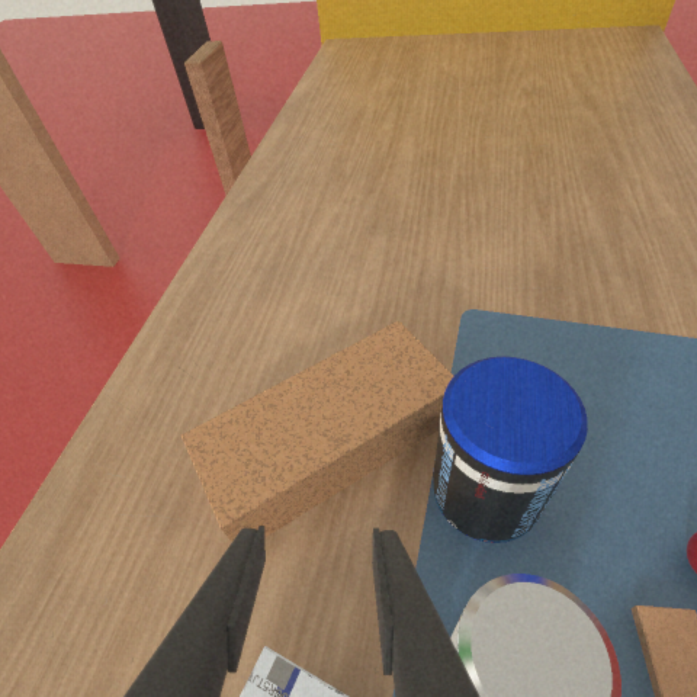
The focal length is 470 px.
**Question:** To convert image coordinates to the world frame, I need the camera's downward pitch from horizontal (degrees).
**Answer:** ~50°

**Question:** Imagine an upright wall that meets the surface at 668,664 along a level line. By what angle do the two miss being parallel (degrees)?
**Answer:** ~90°

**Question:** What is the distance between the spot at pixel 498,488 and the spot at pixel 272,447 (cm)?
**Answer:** ~14.7 cm

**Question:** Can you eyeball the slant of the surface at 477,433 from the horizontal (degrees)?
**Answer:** ~0°

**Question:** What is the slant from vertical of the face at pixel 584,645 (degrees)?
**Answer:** ~90°

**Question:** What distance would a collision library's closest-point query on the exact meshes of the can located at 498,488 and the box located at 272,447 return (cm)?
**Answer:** ~1.9 cm

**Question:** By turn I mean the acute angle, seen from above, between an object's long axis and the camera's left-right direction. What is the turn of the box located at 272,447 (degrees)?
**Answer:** ~32°

